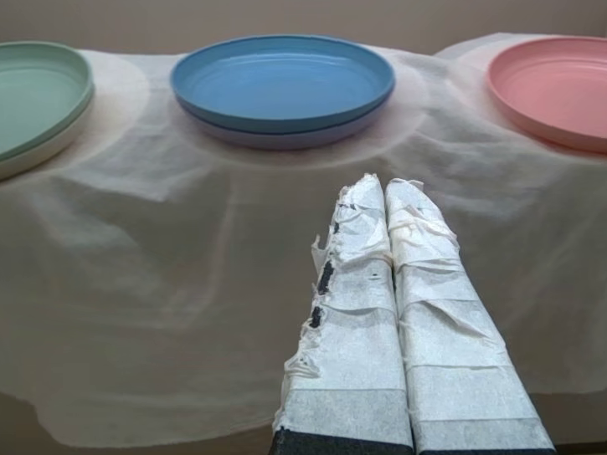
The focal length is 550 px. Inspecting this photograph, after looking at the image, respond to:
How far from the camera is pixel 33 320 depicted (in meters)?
0.43

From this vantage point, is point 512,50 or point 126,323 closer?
point 126,323

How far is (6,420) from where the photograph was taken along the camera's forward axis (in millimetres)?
631

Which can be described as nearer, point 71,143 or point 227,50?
point 71,143

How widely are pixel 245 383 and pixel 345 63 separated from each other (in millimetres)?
309

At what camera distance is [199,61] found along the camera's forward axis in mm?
511

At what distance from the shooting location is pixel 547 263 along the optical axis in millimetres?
435

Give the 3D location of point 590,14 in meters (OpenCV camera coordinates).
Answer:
(0.368, -0.273, 0.671)

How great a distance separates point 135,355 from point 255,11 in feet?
1.44

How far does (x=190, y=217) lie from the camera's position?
1.393ft

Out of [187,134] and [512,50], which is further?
[512,50]

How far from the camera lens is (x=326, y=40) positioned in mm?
550

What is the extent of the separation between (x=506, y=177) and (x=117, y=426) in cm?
38.2

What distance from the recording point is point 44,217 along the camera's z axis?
0.42 metres

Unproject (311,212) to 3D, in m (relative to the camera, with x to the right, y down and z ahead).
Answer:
(0.007, -0.011, 0.421)

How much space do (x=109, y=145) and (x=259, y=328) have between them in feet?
0.63

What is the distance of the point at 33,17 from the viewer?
2.194ft

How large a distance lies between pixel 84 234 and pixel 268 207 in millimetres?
139

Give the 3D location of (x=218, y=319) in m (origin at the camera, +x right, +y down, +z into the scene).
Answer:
(-0.065, 0.072, 0.430)

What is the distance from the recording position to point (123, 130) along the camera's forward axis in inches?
18.34

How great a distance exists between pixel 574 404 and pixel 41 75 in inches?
26.30
